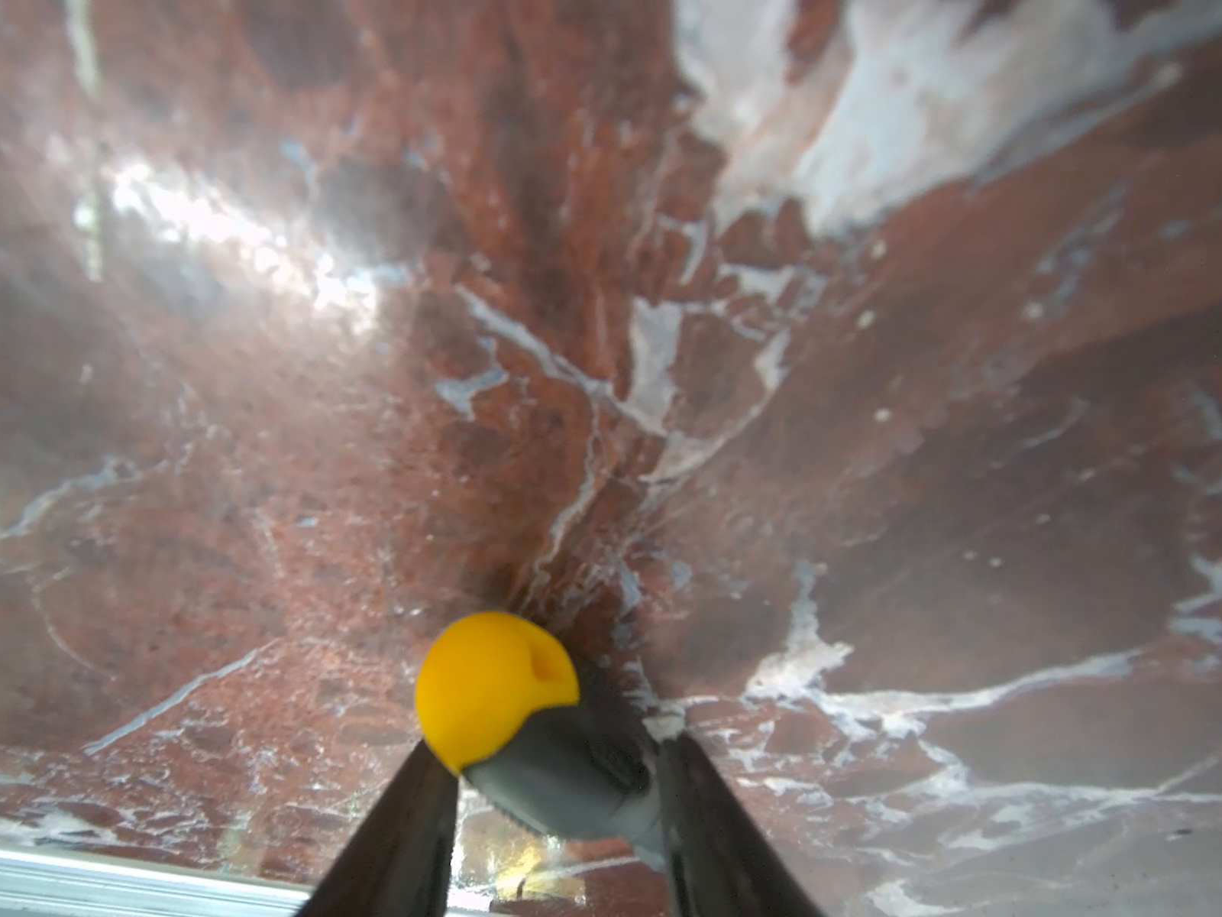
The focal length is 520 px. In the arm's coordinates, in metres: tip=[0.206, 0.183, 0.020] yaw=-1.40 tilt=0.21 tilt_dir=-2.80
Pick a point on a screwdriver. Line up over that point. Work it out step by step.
Screwdriver: pixel (497, 690)
Spot straight below the gripper: (555, 676)
Offset right in the image ≈ -0.010 m
Offset up in the image ≈ 0.024 m (as if seen from straight overhead; perspective puts the point's pixel below the landing spot)
Image right, in the arm's axes = (cos(yaw), sin(yaw)) = (cos(-1.40), sin(-1.40)) = (0.170, -0.985)
Image up, in the arm's axes = (-sin(yaw), cos(yaw)) = (0.985, 0.170)
Move = offset right × image right + offset up × image up = -0.010 × (0.170, -0.985) + 0.024 × (0.985, 0.170) = (0.022, 0.014) m
Goal = tip + move = (0.206, 0.183) + (0.022, 0.014) = (0.228, 0.197) m
Length of the move = √(0.022² + 0.014²) = 0.026 m
Already lined up (within 0.02 m)? 0.026 ≥ 0.02, so no
